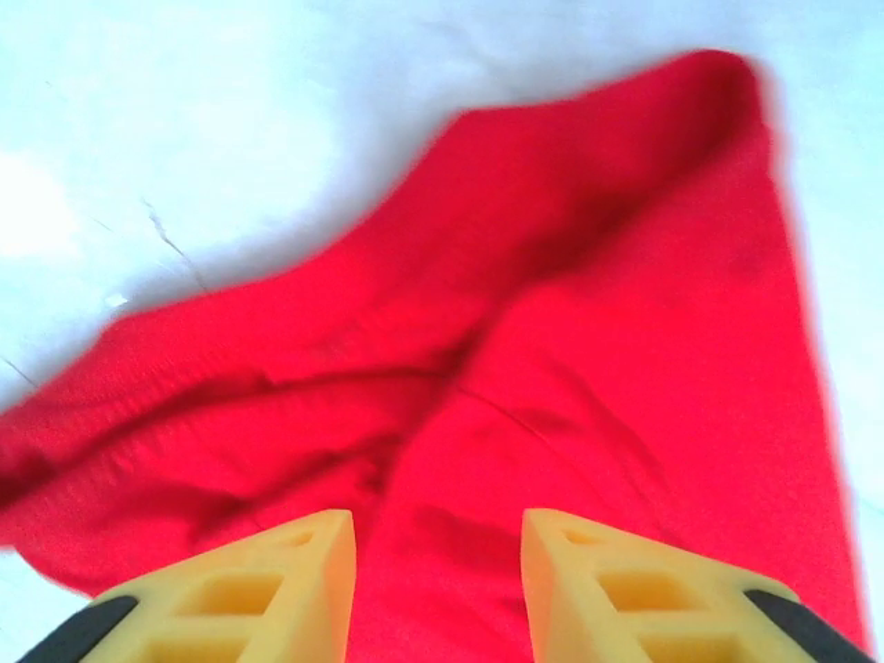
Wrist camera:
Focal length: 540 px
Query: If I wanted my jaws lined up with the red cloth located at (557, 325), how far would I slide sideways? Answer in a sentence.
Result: In the left-right direction, the red cloth is displaced from the claw by 32 mm to the right.
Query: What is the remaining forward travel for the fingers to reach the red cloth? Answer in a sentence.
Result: The red cloth lies ahead of the gripper tips, along the gripper axis, by 62 mm.
